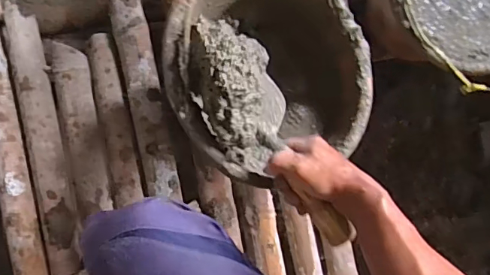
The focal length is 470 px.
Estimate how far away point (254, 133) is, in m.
0.501
